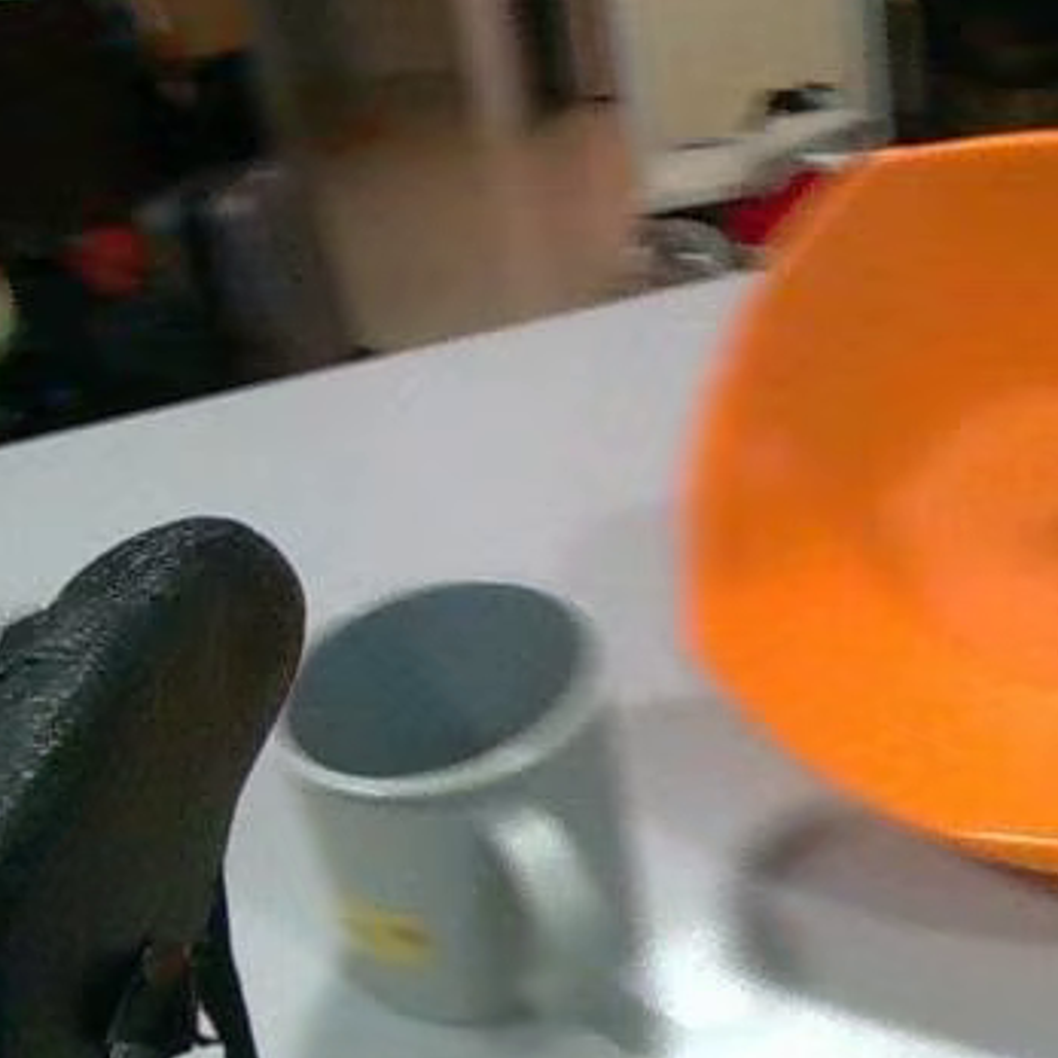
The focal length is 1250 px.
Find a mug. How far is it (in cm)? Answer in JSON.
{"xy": [525, 876], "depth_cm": 24.8}
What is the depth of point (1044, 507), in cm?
35.0
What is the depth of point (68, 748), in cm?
6.6
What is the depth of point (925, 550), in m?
0.35
